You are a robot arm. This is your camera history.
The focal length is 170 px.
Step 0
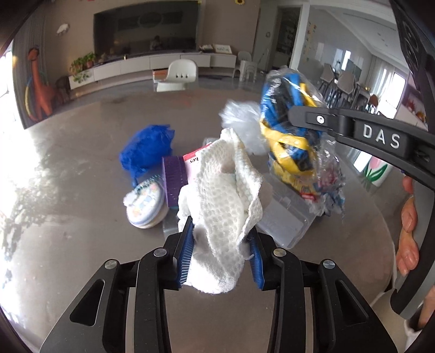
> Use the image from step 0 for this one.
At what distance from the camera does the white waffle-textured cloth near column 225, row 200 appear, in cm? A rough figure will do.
Around 11 cm.
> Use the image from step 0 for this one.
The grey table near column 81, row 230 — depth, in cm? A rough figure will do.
Somewhere near 17 cm.
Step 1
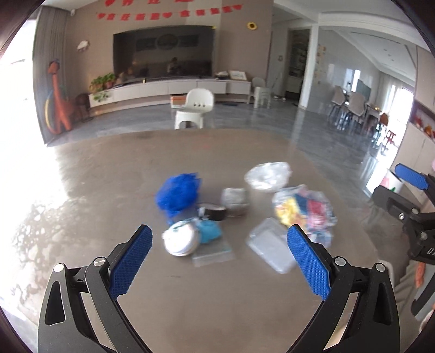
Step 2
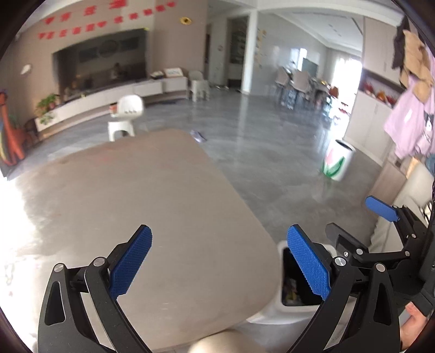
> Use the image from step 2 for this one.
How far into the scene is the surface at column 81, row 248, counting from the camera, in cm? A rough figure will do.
About 21 cm.
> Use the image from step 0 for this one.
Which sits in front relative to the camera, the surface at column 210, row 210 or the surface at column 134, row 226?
The surface at column 210, row 210 is the nearer one.
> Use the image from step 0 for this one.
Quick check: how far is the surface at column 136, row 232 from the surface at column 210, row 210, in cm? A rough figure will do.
About 14 cm.
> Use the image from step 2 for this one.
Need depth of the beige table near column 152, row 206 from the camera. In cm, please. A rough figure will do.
Estimated at 31 cm.
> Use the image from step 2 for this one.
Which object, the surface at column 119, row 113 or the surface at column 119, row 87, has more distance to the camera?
I think the surface at column 119, row 87.
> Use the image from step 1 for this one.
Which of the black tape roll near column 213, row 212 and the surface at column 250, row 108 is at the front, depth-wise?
The black tape roll near column 213, row 212 sits closer.
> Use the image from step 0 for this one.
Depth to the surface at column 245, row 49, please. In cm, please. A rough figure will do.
226 cm.
